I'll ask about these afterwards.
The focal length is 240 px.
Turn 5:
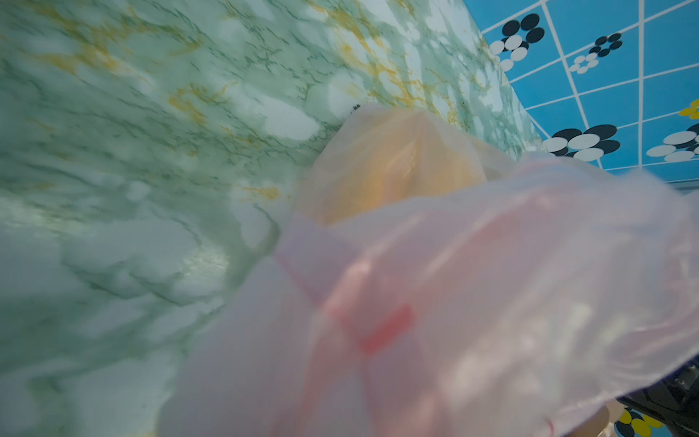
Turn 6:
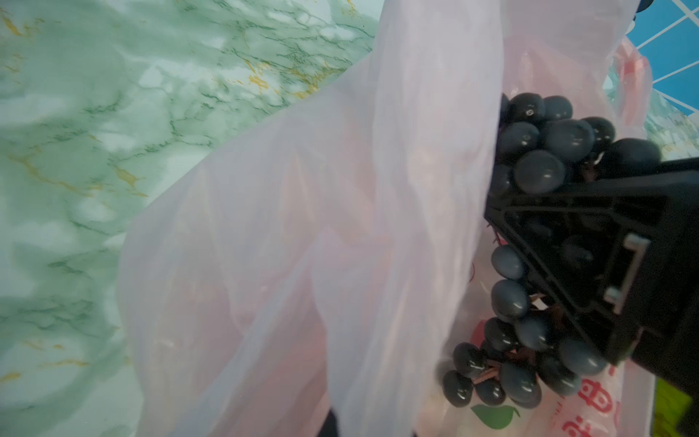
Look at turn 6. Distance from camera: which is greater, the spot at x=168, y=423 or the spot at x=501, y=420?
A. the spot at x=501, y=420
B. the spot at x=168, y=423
A
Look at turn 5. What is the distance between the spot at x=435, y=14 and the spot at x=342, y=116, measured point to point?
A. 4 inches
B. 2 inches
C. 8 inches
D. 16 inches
C
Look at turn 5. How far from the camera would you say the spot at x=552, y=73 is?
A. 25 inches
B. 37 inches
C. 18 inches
C
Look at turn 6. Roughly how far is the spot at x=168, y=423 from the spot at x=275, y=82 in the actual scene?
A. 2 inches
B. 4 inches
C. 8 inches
C
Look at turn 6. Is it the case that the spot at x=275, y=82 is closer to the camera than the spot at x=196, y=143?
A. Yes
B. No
B
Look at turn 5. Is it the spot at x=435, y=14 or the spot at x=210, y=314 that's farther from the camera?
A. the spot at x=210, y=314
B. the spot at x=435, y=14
B
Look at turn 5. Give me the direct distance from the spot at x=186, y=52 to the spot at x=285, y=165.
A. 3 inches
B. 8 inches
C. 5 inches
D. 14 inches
A
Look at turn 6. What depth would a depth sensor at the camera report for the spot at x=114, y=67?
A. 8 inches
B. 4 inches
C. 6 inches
C
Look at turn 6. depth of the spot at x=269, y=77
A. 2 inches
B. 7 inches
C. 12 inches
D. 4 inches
B
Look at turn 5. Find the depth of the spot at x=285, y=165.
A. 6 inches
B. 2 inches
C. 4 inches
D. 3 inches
A
